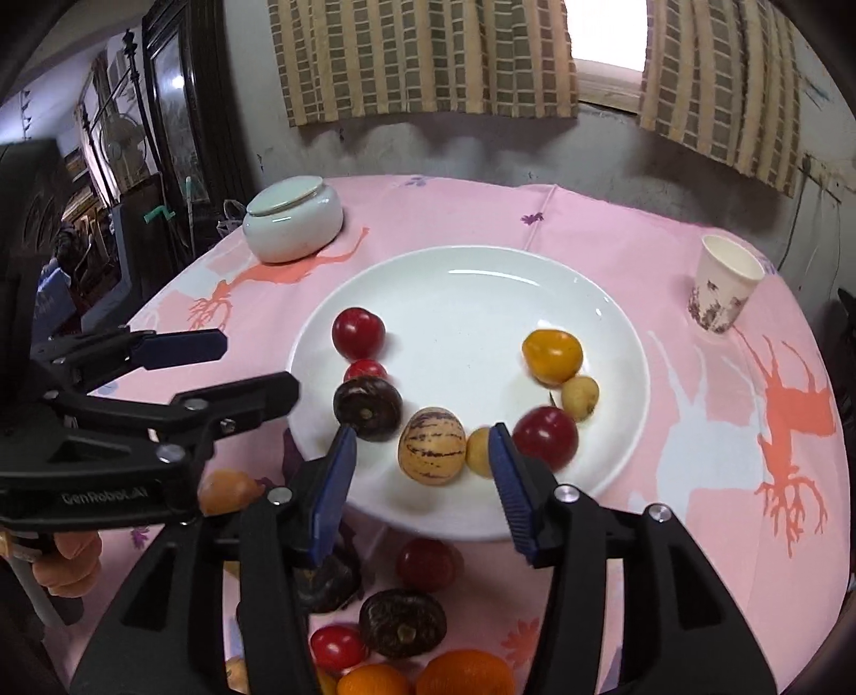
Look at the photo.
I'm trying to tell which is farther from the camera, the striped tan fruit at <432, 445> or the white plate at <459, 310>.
The white plate
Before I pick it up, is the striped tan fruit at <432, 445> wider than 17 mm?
Yep
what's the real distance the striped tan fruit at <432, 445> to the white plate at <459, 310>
14.9 cm
